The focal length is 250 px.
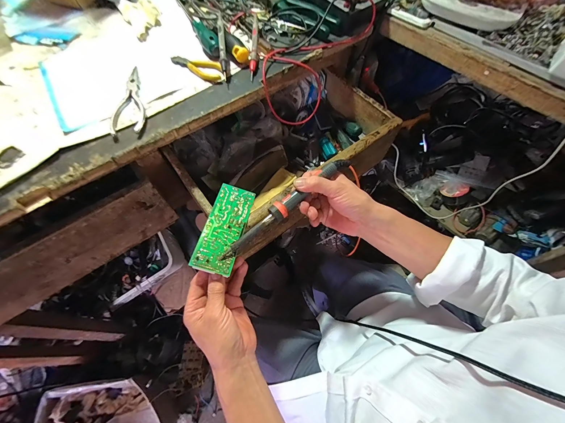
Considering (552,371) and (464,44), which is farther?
(464,44)

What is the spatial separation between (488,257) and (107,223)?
574mm

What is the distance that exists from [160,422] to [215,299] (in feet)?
2.214

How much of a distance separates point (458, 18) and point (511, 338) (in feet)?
1.640

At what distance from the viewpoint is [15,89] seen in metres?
0.401

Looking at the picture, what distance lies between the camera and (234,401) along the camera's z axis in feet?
0.982

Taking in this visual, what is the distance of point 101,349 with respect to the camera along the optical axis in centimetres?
88.1

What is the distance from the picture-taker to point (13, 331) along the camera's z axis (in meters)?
0.550

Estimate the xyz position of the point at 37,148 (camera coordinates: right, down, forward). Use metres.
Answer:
(-0.332, -0.085, 0.343)

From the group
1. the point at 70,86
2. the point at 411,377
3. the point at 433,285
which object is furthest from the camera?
the point at 70,86

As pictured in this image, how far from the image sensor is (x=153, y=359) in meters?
0.862

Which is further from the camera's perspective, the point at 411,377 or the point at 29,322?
the point at 29,322

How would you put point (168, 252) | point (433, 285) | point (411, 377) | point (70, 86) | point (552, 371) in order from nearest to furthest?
point (552, 371) < point (411, 377) < point (433, 285) < point (70, 86) < point (168, 252)

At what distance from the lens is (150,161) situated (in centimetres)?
44.2

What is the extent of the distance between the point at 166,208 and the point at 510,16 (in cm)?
67.5

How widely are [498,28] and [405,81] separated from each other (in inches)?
14.48

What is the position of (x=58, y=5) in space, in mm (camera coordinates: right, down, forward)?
(-432, -397, 489)

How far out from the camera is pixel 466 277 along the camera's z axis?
333mm

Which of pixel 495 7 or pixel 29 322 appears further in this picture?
pixel 29 322

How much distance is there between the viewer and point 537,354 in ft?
0.729

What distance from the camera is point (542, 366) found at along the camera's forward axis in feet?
0.694

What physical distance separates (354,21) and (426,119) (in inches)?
18.50

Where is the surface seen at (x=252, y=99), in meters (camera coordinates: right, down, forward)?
(-0.048, -0.182, 0.410)
